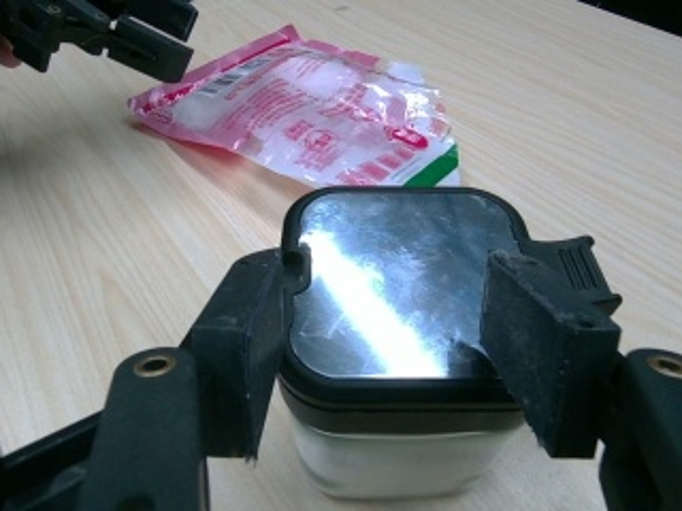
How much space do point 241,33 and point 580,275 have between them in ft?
1.341

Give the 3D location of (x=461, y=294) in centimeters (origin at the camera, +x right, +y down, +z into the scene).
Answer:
(3.4, 1.1, 12.9)

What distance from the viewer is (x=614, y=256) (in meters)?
0.248

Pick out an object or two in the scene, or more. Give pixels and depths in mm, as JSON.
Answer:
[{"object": "square jar", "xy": [388, 320], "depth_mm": 123}]

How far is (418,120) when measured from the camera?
0.288 meters

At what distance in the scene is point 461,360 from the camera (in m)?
0.103

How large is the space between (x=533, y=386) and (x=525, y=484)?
0.120 meters

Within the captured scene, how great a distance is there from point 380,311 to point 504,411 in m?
0.039

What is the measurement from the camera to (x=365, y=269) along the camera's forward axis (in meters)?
0.135

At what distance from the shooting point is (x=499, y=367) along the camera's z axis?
0.092m

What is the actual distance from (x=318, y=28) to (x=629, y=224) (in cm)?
32.0

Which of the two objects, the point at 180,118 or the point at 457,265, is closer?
the point at 457,265

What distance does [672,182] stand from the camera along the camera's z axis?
29.0 centimetres

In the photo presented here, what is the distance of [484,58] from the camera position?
1.301 ft

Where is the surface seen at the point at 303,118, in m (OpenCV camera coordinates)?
(-0.023, -0.083, 0.281)

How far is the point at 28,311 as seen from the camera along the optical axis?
0.224 m

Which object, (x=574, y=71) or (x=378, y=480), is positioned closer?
(x=378, y=480)

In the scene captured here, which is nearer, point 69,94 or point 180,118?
point 180,118
